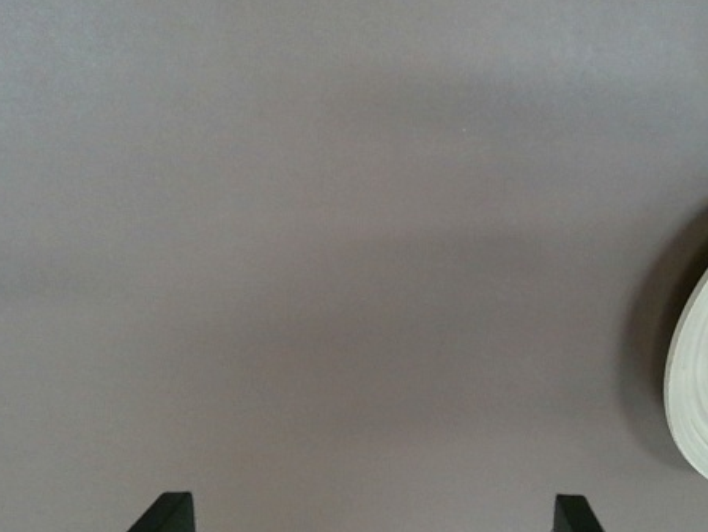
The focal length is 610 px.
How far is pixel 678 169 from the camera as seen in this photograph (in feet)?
1.497

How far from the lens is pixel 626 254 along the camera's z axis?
47.2cm

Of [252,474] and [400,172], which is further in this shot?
[252,474]

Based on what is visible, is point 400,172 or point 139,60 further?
point 400,172

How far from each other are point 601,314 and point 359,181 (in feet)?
0.756

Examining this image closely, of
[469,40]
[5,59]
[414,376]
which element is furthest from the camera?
[414,376]

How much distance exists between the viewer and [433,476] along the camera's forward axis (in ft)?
1.662

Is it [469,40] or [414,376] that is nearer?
[469,40]

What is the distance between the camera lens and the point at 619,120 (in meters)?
0.437

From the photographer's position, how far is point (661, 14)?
0.418 meters

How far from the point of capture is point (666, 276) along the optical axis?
1.587 ft

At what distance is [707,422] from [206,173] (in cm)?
46.0

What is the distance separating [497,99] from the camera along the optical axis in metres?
0.419

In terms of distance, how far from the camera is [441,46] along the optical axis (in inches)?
15.88

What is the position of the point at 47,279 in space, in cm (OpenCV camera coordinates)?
(-19.5, 0.9, 40.9)

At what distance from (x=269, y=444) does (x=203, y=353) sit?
9.2cm

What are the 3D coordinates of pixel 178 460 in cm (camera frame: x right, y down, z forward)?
(-13.1, 14.6, 46.4)

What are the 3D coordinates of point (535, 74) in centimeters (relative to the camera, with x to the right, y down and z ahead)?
(12.6, -13.2, 41.8)

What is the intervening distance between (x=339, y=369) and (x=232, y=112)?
0.645 feet

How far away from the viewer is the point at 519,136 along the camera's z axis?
429 millimetres

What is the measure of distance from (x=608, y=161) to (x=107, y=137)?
344mm

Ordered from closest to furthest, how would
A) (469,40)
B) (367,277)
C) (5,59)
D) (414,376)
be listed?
(5,59) < (469,40) < (367,277) < (414,376)

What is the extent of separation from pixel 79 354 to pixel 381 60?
0.924 ft
